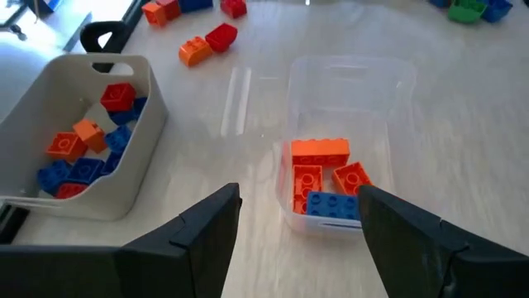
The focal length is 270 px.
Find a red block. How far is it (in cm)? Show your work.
Position in the image: (221, 37)
Opposite edges: (211, 47), (232, 26)
Size in pixels = sqrt((232 - 211)**2 + (47 - 26)**2) = 30 px
Actual size ~ 5.1 cm
Depth = focal length * actual size / size in pixels = 270 * 5.1 / 30 = 45.9 cm
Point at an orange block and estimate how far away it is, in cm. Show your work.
Position in the image: (88, 132)
Opposite edges: (78, 121), (105, 148)
Size in pixels = sqrt((105 - 78)**2 + (148 - 121)**2) = 38 px
Actual size ~ 4.6 cm
Depth = focal length * actual size / size in pixels = 270 * 4.6 / 38 = 32.7 cm
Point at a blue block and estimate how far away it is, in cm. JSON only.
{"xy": [52, 175], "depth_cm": 31.6}
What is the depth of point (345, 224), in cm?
22.3
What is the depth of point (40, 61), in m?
1.838
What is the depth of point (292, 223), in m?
0.276
